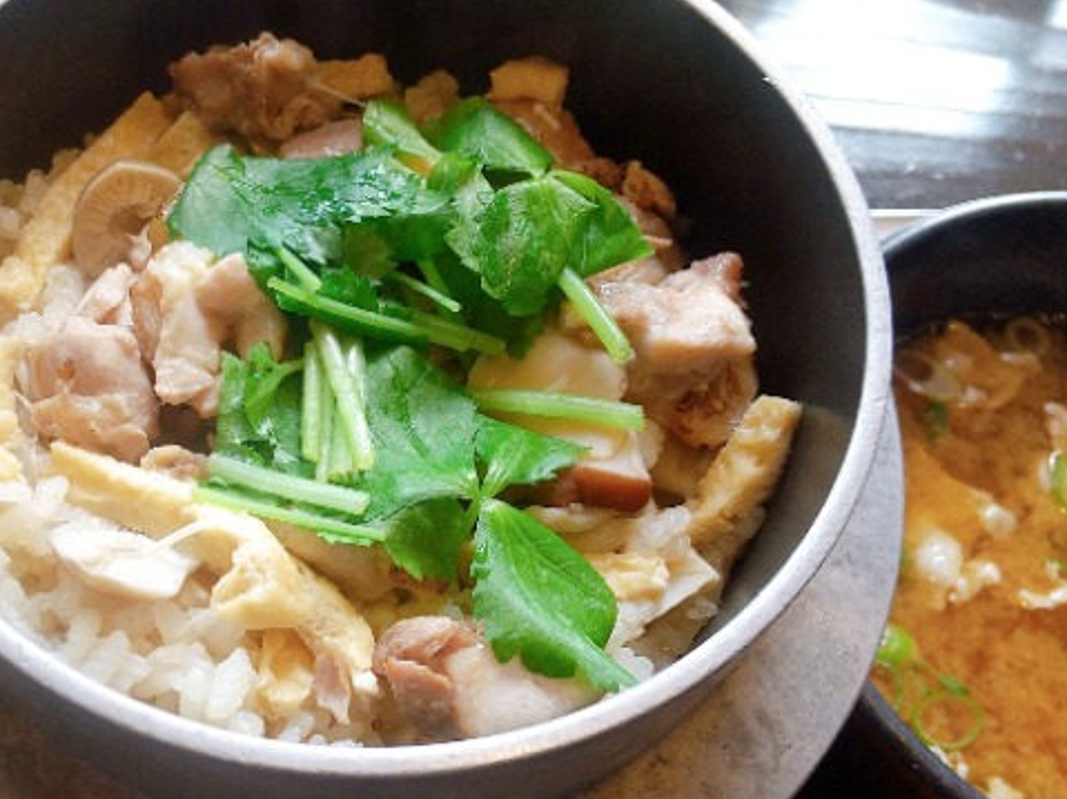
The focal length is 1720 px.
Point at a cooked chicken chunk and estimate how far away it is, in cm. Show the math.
Pixel: (466, 682)
Opposite edges: (377, 653), (586, 704)
Apparent size = sqrt((586 - 377)^2 + (704 - 653)^2) = 215 px
Physical size ≈ 2.8 cm
Depth = focal length * physical size / apparent size = 1720 * 2.8 / 215 = 22.4 cm
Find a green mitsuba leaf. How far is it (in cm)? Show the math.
Pixel: (306, 208)
Opposite edges: (174, 205), (442, 212)
Apparent size = sqrt((442 - 174)^2 + (212 - 205)^2) = 268 px
Physical size ≈ 4.0 cm
Depth = focal length * physical size / apparent size = 1720 * 4.0 / 268 = 25.7 cm
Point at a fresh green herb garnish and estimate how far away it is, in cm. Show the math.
Pixel: (377, 343)
Opposite edges: (368, 107), (506, 655)
Apparent size = sqrt((506 - 368)^2 + (655 - 107)^2) = 565 px
Physical size ≈ 8.3 cm
Depth = focal length * physical size / apparent size = 1720 * 8.3 / 565 = 25.3 cm
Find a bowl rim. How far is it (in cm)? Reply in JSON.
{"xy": [266, 748], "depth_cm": 19.8}
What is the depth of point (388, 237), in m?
0.256
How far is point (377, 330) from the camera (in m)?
0.251
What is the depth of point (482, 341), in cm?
25.7
